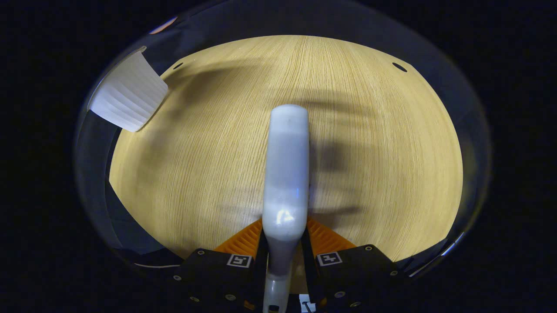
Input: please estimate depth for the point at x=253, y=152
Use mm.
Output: 157
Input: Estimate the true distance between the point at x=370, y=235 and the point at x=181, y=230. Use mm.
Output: 255
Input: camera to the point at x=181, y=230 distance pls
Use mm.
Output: 139
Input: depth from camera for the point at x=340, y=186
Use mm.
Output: 139
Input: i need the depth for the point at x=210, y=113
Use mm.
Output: 180
